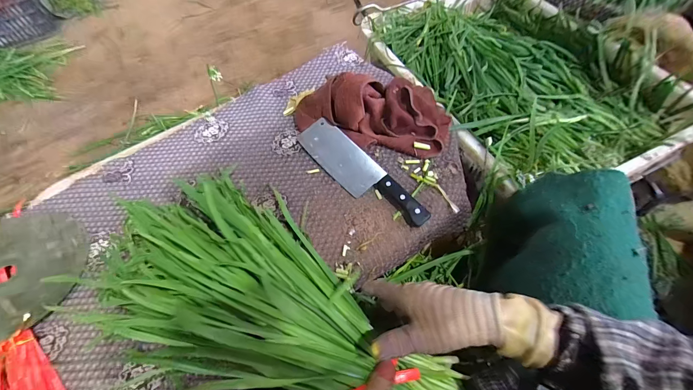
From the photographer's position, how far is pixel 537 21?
71.5 cm

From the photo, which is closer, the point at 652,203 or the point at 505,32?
the point at 652,203

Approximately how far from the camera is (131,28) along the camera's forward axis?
140.5cm

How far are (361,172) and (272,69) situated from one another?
884 millimetres

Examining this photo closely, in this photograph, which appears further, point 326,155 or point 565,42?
point 565,42

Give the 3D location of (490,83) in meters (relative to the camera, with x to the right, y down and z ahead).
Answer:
(0.292, -0.226, 0.607)

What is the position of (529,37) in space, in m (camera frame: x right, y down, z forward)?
(0.439, -0.379, 0.719)

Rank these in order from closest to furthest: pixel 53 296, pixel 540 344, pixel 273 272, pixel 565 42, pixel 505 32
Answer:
pixel 540 344 < pixel 273 272 < pixel 53 296 < pixel 565 42 < pixel 505 32

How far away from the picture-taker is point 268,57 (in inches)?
48.17

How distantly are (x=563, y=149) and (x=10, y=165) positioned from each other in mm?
1594

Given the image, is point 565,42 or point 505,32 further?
point 505,32

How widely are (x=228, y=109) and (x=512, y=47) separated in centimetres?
64.3

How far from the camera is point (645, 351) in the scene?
0.243m

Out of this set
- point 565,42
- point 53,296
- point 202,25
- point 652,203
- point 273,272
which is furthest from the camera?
point 202,25

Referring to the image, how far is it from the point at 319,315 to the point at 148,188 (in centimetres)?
39.0

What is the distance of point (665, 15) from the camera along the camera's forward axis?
22.95 inches

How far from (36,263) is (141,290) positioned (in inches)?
10.10

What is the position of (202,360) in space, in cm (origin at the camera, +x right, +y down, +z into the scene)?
(-15.3, 17.6, 31.9)

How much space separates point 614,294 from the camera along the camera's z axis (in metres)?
0.326

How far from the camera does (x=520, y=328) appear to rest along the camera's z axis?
26.9cm

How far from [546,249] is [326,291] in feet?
0.936

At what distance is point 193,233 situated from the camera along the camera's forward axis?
0.359 meters

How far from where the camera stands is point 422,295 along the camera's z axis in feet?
1.041
